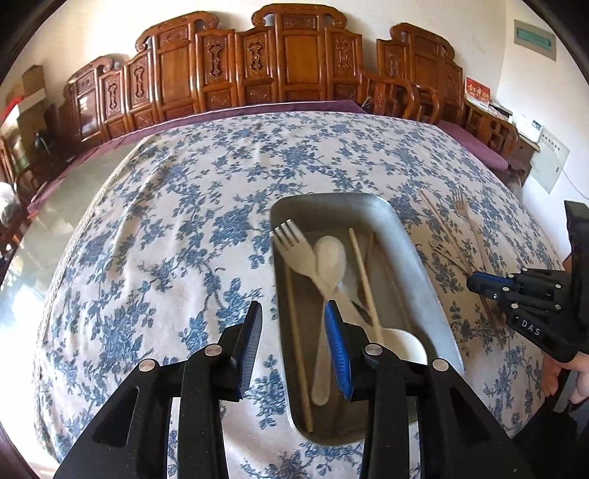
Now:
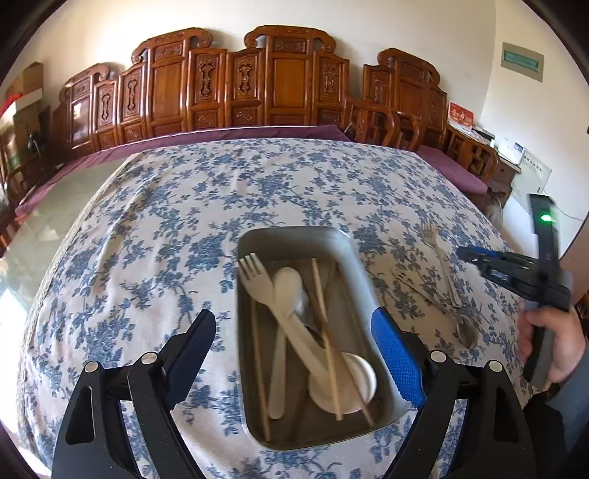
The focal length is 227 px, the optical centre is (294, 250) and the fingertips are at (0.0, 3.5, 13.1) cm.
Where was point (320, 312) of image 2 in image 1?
[363, 285]
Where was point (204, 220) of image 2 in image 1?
[228, 194]
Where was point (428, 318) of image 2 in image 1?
[467, 292]
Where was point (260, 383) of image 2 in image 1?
[300, 366]
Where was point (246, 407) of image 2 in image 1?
[289, 395]
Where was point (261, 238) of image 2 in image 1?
[294, 206]
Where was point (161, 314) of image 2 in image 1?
[185, 295]
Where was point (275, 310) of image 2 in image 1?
[318, 282]
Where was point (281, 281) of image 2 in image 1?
[324, 250]
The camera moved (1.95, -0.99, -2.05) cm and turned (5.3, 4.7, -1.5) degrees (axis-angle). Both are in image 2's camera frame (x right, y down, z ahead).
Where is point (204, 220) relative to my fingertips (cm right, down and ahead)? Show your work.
Match in image 1: (228, 194)
Lens distortion: small
Corrected for the turn = (228, 194) rotated by (-5.3, -4.7, 1.5) degrees = (210, 213)
Shift in y = 213 − 220 = -7 px, too small to triangulate
Depth ≈ 32.9 cm
Right of the camera ≈ -13.8 cm
Down from the camera ≈ -4.6 cm
From the fingertips = (right, down, depth) − fingertips = (-13.8, -4.6, 32.9) − (0.0, 3.5, 13.1) = (-13.8, -8.1, 19.8) cm
Between the fingers? no
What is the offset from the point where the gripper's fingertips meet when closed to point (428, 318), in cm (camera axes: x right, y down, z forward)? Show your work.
Match in image 1: (467, 292)
Lens distortion: too large to triangulate
Depth ≈ 23.7 cm
Right of the camera ≈ 16.7 cm
Down from the camera ≈ 8.4 cm
From the fingertips = (right, down, depth) − fingertips = (16.7, 8.4, 23.7) − (0.0, 3.5, 13.1) = (16.7, 4.9, 10.6) cm
Between the fingers? no
